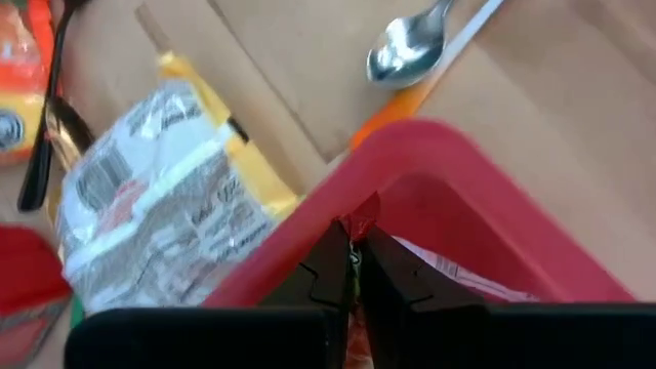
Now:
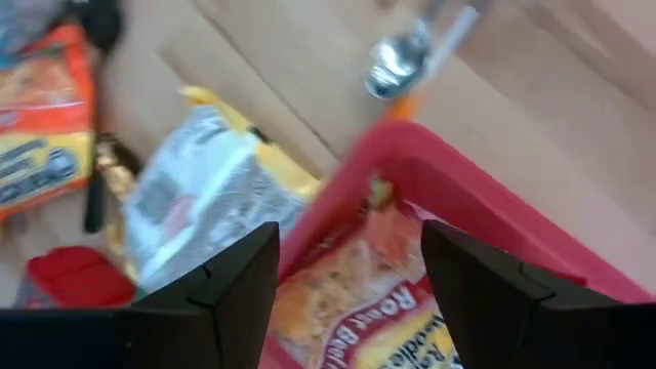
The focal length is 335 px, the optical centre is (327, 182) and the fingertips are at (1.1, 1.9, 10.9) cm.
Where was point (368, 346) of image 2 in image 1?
out of view
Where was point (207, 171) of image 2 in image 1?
[165, 160]
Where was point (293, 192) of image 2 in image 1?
[264, 205]
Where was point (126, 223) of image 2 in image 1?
[61, 201]
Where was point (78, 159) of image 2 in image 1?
[24, 125]
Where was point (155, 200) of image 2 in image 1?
[100, 180]
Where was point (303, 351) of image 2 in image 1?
out of view
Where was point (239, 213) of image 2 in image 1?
[193, 219]
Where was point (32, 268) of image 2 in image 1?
out of view
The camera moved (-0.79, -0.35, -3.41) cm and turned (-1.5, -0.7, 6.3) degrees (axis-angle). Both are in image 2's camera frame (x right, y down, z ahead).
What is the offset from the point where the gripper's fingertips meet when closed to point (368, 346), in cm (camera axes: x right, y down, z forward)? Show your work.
Match in image 1: out of view, so can't triangulate
Depth ~ 15.1 cm
Right of the camera = (x - centre x) * depth / focal length = (368 - 327) * 15.1 / 335 = 1.8 cm
Down from the camera = (y - centre y) * depth / focal length = (346 - 182) * 15.1 / 335 = 7.4 cm
From the fingertips = (right, down, depth) - fingertips = (1.8, 7.4, 15.1) - (1.1, 1.9, 10.9) = (0.7, 5.5, 4.2) cm
Between the fingers? no
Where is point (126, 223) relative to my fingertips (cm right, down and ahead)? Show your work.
Match in image 1: (61, 201)
Lens distortion: small
With the camera's turn undone = (61, 201) rotated by (1.5, 0.7, -6.3) degrees = (71, 221)
Shift in x = 71 - 126 = -55 px
Pixels from centre = 71 - 327 = -256 px
Depth = (focal length * move right - pixels from centre * move ahead) / shift = (335 * (-0.79) - (-256) * (-3.41)) / (-55) = (-264.65 - 872.96) / (-55) = -1137.61 / (-55) = 20.7 cm
Right of the camera = (x - centre x) * depth / focal length = (126 - 327) * 20.7 / 335 = -12.4 cm
Down from the camera = (y - centre y) * depth / focal length = (223 - 182) * 20.7 / 335 = 2.5 cm
From the fingertips = (right, down, depth) - fingertips = (-12.4, 2.5, 20.7) - (1.1, 1.9, 10.9) = (-13.5, 0.6, 9.8) cm
Between the fingers? no
